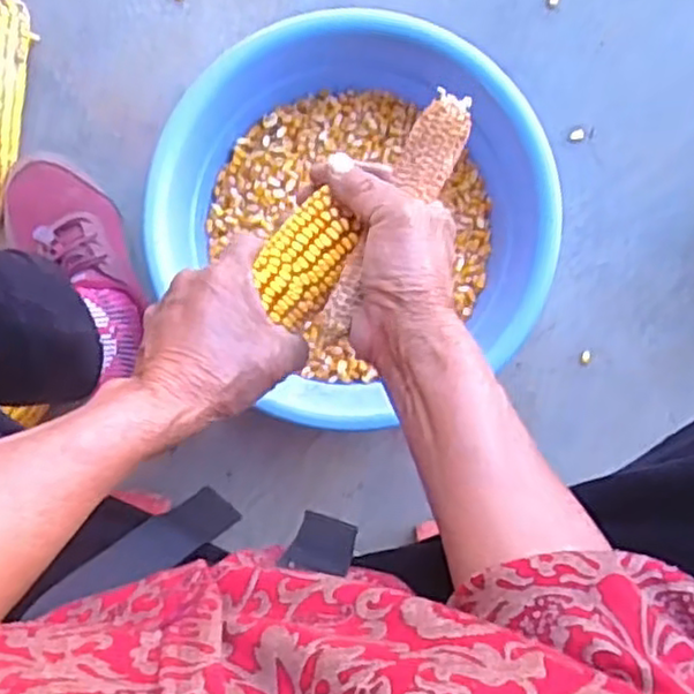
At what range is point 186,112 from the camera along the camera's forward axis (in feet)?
1.917

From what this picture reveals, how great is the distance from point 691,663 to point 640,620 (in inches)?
0.86

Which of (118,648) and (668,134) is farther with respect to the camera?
(668,134)

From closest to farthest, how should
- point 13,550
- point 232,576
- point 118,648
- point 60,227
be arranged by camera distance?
1. point 118,648
2. point 232,576
3. point 13,550
4. point 60,227

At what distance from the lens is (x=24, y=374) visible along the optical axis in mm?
498

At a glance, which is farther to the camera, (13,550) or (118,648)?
(13,550)

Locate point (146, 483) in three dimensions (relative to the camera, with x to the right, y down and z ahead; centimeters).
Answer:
(-17.8, 12.2, 69.6)

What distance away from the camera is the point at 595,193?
0.690 metres

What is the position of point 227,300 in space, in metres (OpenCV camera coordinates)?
(-0.065, -0.025, 0.426)

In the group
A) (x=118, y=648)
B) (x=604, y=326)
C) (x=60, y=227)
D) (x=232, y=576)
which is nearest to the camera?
(x=118, y=648)

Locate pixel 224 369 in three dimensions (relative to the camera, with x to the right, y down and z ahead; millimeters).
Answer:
(-65, 12, 412)

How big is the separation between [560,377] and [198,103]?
388mm

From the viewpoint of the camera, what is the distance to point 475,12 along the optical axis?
27.17 inches

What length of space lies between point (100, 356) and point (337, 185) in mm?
239

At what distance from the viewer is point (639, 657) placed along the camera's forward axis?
0.291 m

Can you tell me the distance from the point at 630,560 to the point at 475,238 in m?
0.392

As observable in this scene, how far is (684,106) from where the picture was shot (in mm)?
687

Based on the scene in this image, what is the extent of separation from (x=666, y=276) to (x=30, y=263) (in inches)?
20.89

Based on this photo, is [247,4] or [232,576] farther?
[247,4]

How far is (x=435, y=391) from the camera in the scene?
1.277 ft

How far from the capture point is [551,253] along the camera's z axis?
592 mm

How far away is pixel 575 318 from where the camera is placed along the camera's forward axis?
70.0cm

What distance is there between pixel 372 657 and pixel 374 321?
0.697ft
